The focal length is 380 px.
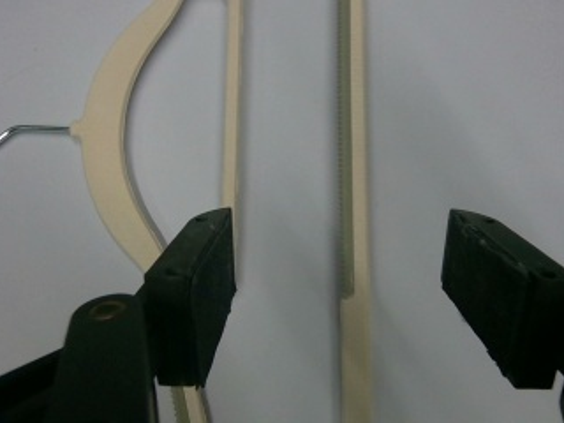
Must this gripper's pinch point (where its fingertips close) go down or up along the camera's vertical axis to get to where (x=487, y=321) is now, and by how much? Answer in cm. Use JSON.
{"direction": "down", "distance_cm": 1.8}

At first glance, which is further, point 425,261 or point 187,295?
point 425,261

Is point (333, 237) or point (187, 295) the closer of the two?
point (187, 295)

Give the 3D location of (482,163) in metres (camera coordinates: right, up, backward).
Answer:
(0.093, 0.023, -0.172)

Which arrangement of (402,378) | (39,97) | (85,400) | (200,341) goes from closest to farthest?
1. (85,400)
2. (200,341)
3. (402,378)
4. (39,97)

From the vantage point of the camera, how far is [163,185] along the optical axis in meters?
0.178

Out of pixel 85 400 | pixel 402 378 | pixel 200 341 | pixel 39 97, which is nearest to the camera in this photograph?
pixel 85 400

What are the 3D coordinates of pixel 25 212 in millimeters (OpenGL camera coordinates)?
(-116, 0, -180)

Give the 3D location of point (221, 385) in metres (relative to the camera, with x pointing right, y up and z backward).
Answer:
(-0.026, -0.074, -0.165)

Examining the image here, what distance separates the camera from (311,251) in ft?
0.560

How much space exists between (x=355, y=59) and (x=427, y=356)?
0.141 metres

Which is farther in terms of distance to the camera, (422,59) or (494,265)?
(422,59)

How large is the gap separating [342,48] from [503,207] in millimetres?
106

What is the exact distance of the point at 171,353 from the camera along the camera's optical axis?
72mm

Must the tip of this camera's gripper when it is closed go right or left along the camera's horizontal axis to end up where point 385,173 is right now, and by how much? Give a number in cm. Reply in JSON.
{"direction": "right", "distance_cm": 3.2}

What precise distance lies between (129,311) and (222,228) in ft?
0.102

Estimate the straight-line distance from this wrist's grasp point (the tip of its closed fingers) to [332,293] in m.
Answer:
0.064

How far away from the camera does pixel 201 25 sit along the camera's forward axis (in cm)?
18.8

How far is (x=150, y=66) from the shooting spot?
187mm

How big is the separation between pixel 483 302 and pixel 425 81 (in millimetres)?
129

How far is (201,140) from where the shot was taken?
0.591ft

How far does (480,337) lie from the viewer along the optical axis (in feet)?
0.273

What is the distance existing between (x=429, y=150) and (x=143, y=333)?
0.152 metres

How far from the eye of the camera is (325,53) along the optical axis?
0.600 ft

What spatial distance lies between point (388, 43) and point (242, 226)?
0.113 m

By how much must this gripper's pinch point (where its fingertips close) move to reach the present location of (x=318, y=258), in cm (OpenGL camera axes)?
(0.0, -1.4, -5.8)

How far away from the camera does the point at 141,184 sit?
17.9cm
